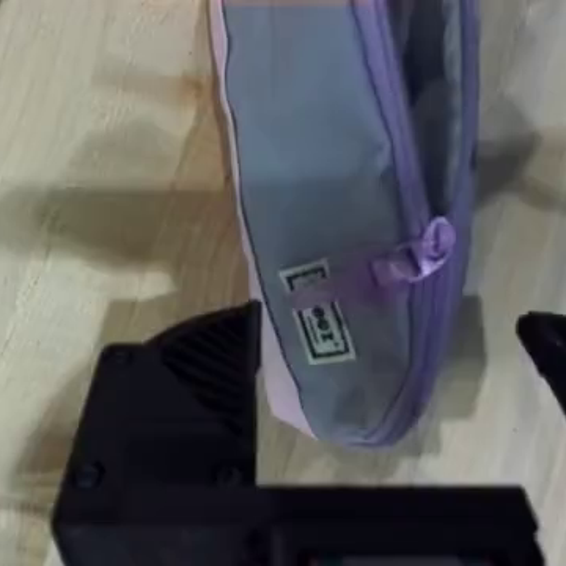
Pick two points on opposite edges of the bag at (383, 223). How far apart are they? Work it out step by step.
Physical size: about 8.8 cm
Edges: (241, 223), (470, 223)
Apparent size = 470 - 241 = 229 px
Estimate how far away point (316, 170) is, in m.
0.202
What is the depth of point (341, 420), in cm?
22.3
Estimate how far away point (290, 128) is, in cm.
20.7
